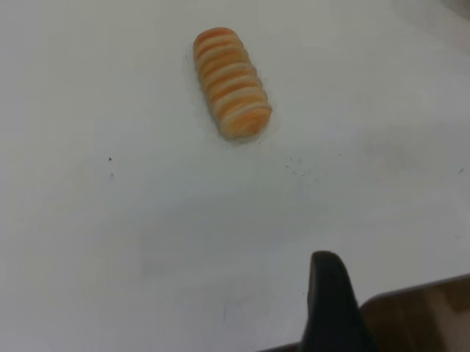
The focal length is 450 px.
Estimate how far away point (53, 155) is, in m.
0.464
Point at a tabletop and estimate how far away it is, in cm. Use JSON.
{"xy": [147, 219], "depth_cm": 42.2}
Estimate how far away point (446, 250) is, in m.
0.395
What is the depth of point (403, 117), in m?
0.475
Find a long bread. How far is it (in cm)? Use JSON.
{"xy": [231, 83], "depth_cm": 44.6}
